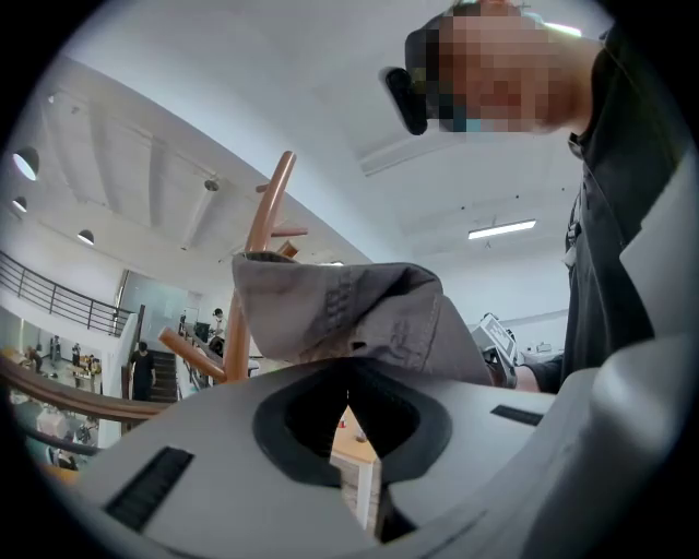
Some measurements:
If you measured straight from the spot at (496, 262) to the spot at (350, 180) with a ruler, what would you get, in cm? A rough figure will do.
359 cm
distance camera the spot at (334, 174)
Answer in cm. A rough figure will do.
148 cm
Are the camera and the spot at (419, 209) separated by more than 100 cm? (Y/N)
Y
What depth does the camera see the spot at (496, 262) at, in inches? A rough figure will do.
118 in
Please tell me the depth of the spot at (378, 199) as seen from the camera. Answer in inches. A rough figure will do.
91 in
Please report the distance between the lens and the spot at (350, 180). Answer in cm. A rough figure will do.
171 cm
